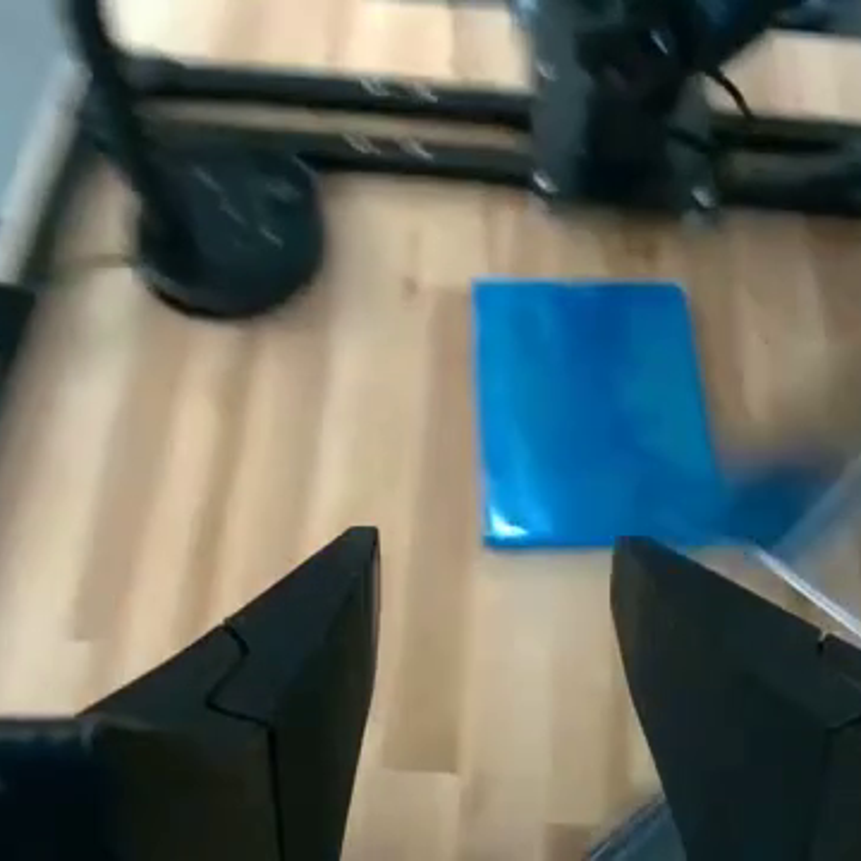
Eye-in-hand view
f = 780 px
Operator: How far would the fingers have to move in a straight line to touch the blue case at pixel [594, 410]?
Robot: 14.1 inches
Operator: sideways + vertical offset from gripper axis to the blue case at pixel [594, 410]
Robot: right by 3.0 inches and down by 3.4 inches
